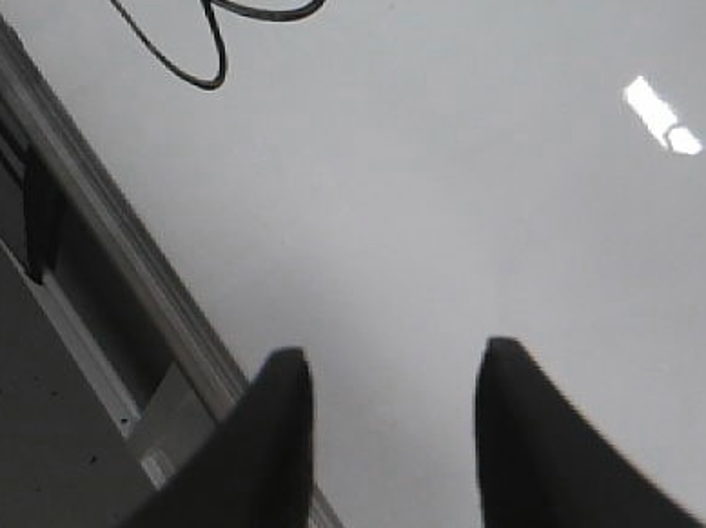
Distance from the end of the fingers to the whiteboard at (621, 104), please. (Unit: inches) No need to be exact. The whiteboard at (621, 104) is 7 inches away.
